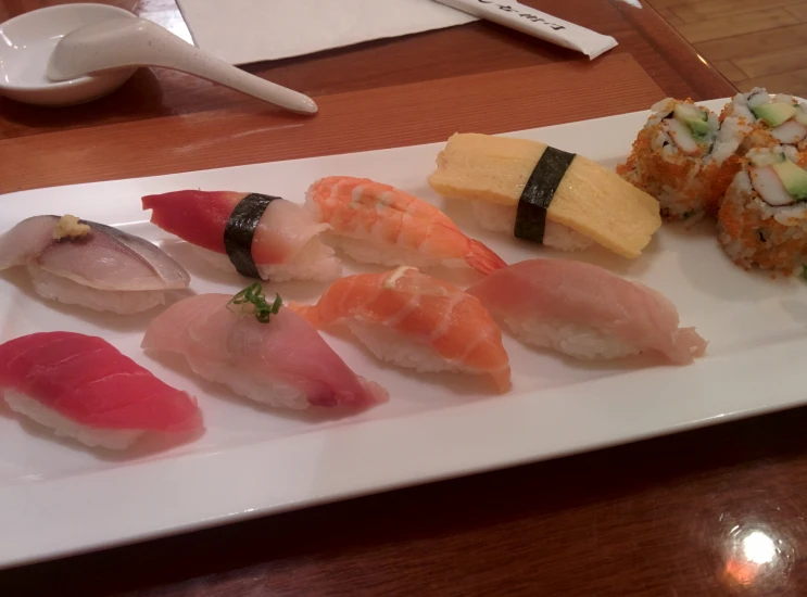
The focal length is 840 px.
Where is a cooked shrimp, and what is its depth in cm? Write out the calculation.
Location: (393, 226)
Endpoints: (306, 195), (504, 265)
Size in the image = √((504 - 306)² + (265 - 195)²) = 210 px
Physical size ≈ 7.8 cm
Depth = focal length × physical size / size in the image = 840 × 7.8 / 210 = 31.2 cm
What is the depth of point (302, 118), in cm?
39.4
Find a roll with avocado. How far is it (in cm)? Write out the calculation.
Location: (684, 159)
Endpoints: (662, 215), (705, 109)
Size in the image = √((705 - 662)² + (215 - 109)²) = 114 px
Physical size ≈ 4.4 cm
Depth = focal length × physical size / size in the image = 840 × 4.4 / 114 = 32.4 cm
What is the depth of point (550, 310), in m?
0.287
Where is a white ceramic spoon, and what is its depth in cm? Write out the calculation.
Location: (158, 52)
Endpoints: (62, 39), (316, 104)
Size in the image = √((316 - 62)² + (104 - 39)²) = 262 px
Physical size ≈ 11.9 cm
Depth = focal length × physical size / size in the image = 840 × 11.9 / 262 = 38.2 cm
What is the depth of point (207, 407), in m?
0.274
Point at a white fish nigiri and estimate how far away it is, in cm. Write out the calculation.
Location: (260, 351)
Endpoints: (158, 316), (386, 398)
Size in the image = √((386 - 158)² + (398 - 316)²) = 242 px
Physical size ≈ 7.9 cm
Depth = focal length × physical size / size in the image = 840 × 7.9 / 242 = 27.4 cm
